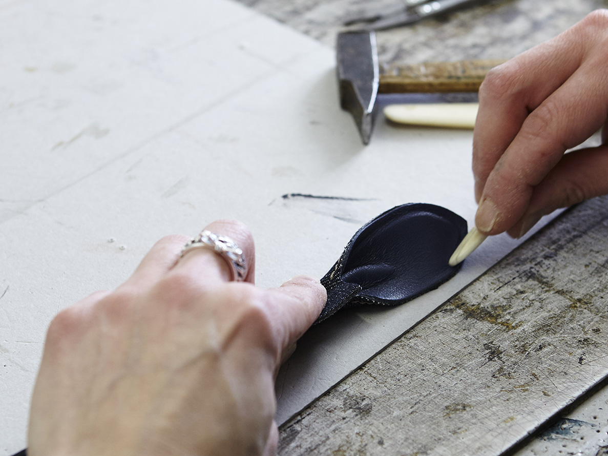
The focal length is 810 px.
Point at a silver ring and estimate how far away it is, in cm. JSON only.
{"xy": [221, 250], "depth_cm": 27.1}
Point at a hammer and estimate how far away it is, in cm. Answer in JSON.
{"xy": [394, 77], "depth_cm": 41.1}
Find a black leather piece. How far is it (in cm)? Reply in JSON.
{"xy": [394, 258], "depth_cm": 32.2}
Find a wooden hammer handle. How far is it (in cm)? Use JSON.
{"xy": [436, 77], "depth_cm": 41.2}
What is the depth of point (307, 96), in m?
0.425
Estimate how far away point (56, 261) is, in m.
0.336
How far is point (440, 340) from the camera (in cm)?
30.0
